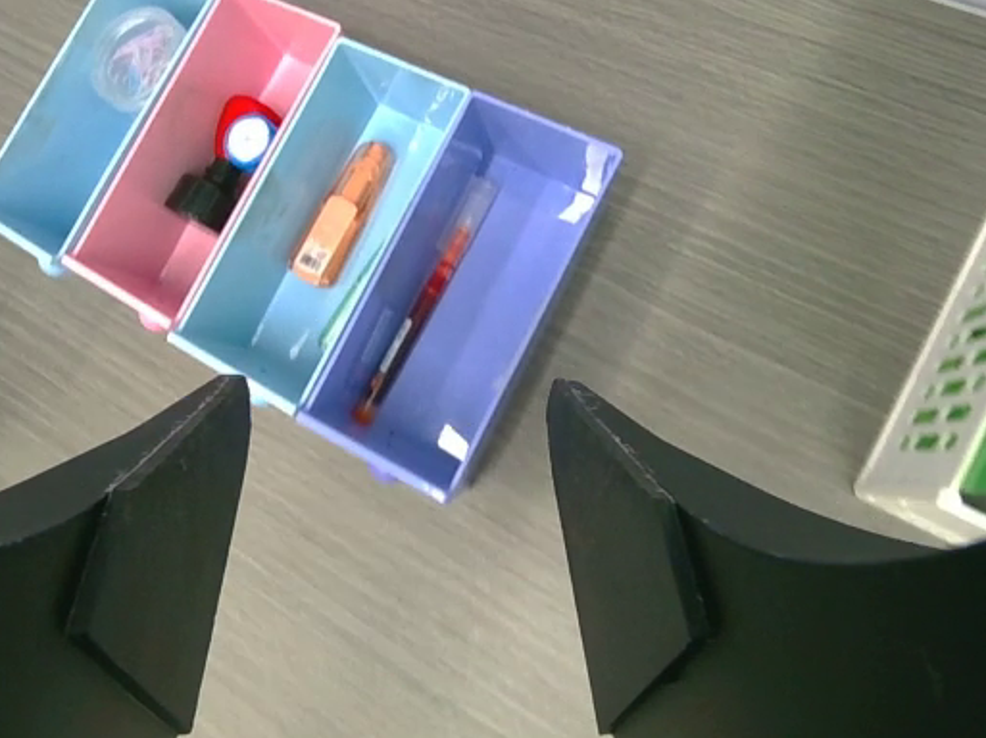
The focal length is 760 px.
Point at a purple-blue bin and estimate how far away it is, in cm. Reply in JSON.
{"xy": [548, 170], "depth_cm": 38.3}
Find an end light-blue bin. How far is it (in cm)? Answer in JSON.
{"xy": [41, 189], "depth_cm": 42.7}
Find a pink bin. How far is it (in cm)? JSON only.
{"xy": [262, 49], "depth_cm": 42.6}
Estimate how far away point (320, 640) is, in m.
0.381
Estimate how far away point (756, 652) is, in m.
0.061
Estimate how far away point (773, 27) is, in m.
0.386
